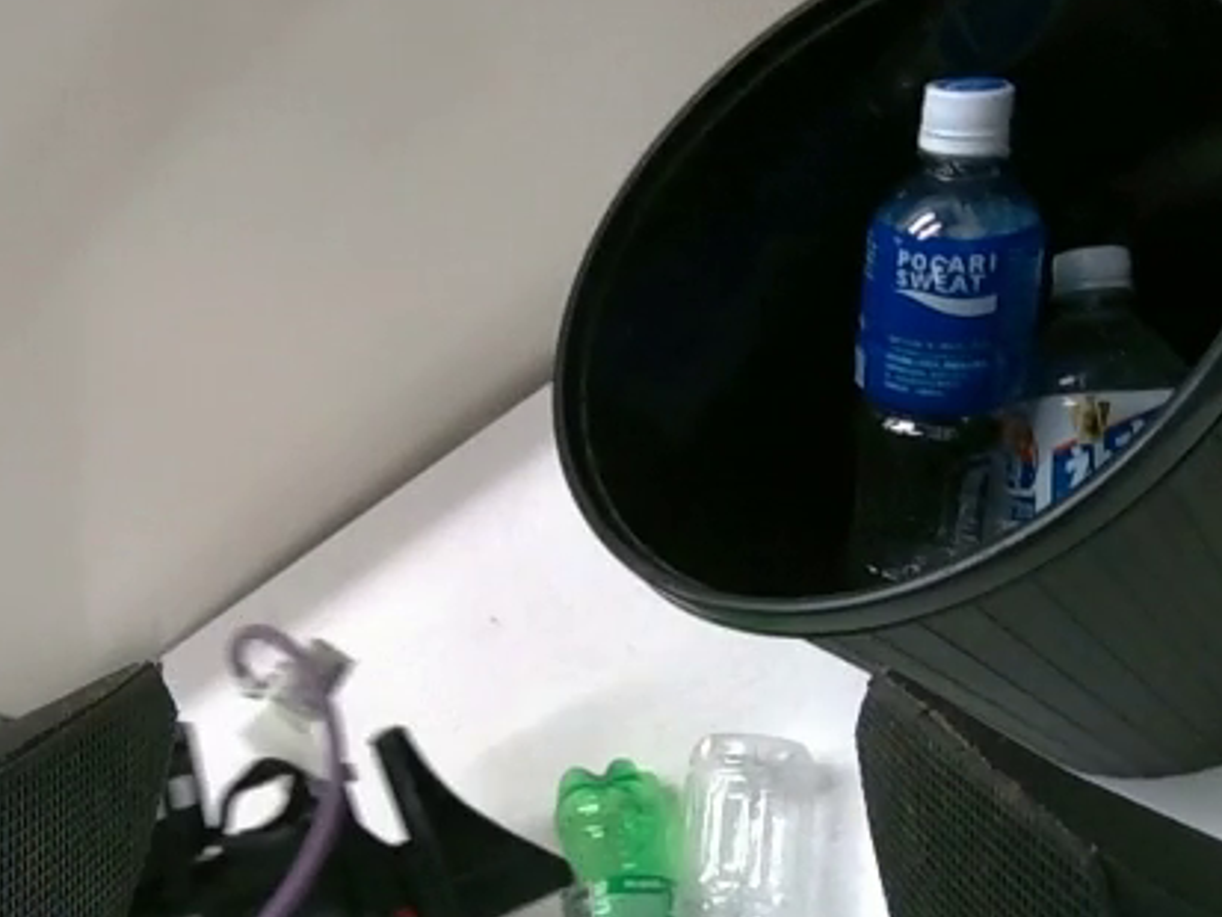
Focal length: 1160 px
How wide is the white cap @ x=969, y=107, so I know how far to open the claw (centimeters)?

2.9 cm or so.

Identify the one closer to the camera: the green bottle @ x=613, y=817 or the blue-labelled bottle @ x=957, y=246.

The blue-labelled bottle is closest.

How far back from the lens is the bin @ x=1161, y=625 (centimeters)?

Roughly 34.3 cm from the viewpoint.

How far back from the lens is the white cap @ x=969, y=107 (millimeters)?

About 394 mm from the camera.

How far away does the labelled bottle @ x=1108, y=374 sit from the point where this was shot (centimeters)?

43.9 cm, roughly.

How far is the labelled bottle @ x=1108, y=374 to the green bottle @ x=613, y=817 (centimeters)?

~31.9 cm

